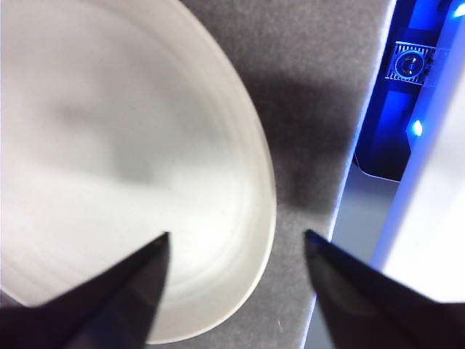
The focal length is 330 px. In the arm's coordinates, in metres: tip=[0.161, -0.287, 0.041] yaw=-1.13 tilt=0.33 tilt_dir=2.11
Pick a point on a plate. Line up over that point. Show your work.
Plate: pixel (109, 145)
Spot straight below the gripper: (252, 217)
Offset right in the image ≈ -0.074 m
Offset up in the image ≈ 0.028 m
Image right, in the arm's axes = (cos(yaw), sin(yaw)) = (cos(-1.13), sin(-1.13)) = (0.427, -0.904)
Image up, in the arm's axes = (-sin(yaw), cos(yaw)) = (0.904, 0.427)
Move = offset right * image right + offset up * image up = -0.074 * (0.427, -0.904) + 0.028 * (0.904, 0.427) = (-0.006, 0.079) m
Target = tip + move = (0.161, -0.287) + (-0.006, 0.079) = (0.155, -0.208) m
Distance to move = sqrt((-0.006)^2 + 0.079^2) = 0.079 m
Already lined up (within 0.02 m)? 0.079 >= 0.02, so no
